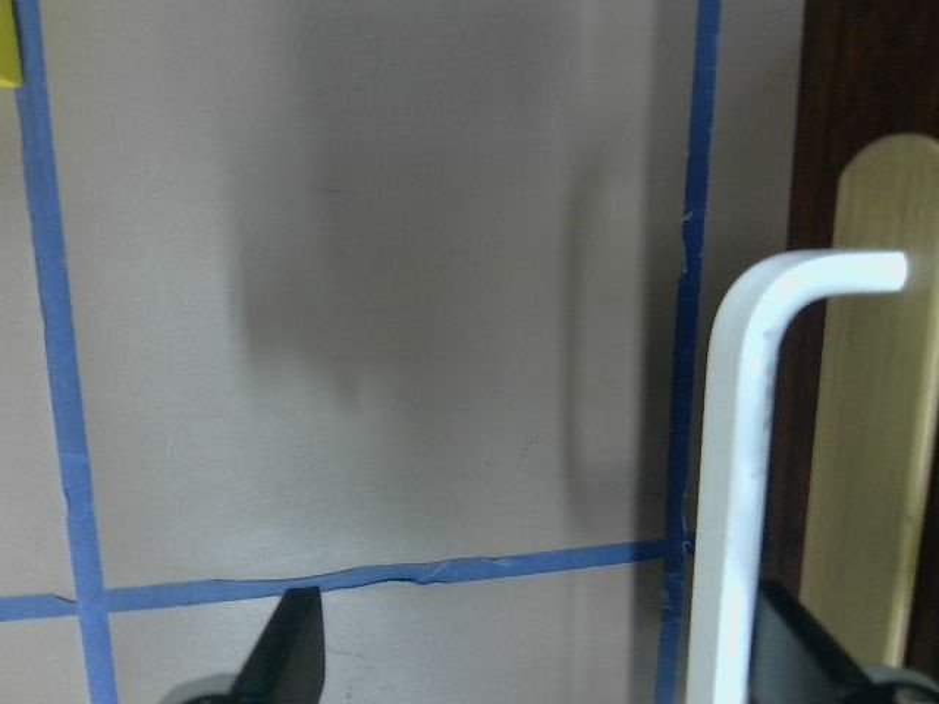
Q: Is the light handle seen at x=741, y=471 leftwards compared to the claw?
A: no
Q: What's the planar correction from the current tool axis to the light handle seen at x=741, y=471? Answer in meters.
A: 0.054 to the right, 0.028 up
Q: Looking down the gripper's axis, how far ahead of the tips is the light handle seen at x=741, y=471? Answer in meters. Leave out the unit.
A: 0.011
